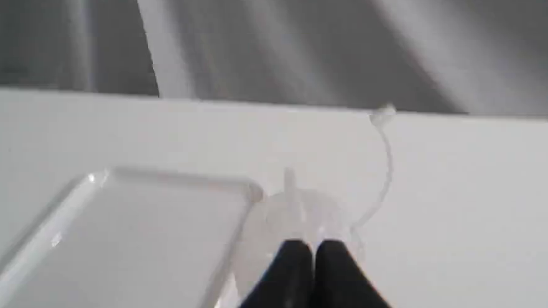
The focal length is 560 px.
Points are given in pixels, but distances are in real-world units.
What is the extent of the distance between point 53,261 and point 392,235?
0.964ft

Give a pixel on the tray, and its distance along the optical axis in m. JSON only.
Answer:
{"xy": [95, 264], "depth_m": 0.483}

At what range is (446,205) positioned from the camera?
0.508m

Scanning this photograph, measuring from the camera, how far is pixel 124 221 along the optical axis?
1.710ft

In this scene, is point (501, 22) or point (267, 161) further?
point (501, 22)

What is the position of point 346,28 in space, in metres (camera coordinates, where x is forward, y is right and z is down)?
(1.108, 0.145, -0.250)

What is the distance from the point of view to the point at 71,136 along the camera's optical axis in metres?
0.639

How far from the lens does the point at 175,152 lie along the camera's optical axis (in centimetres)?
60.4

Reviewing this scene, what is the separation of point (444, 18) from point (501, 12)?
0.100 m

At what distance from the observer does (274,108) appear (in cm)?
65.7

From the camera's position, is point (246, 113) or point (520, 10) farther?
point (520, 10)

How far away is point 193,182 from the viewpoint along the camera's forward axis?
55.7cm

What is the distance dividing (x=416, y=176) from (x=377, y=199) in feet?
0.168

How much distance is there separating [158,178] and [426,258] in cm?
27.3

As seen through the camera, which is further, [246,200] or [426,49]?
[426,49]

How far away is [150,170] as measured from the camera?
0.574 metres

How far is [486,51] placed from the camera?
3.423 ft

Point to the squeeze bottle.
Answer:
(307, 211)

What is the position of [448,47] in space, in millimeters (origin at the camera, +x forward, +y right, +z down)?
(1062, 337, -206)
